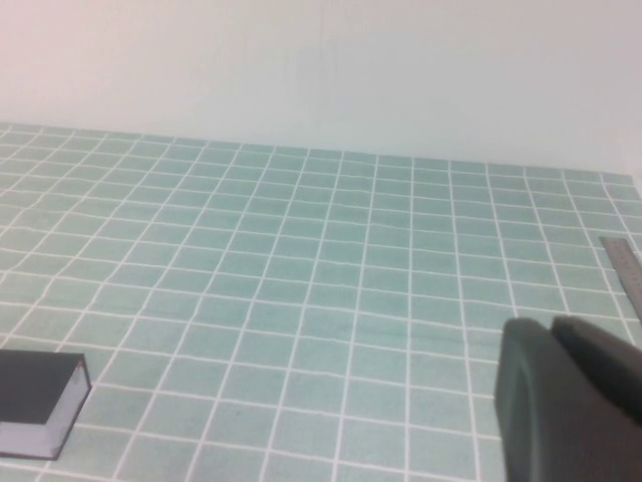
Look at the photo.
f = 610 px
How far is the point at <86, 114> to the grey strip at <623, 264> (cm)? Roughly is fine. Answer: 73 cm.
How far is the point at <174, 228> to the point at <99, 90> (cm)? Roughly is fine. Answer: 30 cm.
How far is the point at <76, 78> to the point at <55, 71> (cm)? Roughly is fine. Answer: 3 cm.
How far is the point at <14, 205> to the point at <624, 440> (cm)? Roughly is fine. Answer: 76 cm.
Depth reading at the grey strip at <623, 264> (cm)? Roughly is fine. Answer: 65 cm.
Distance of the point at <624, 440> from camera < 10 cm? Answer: Yes.
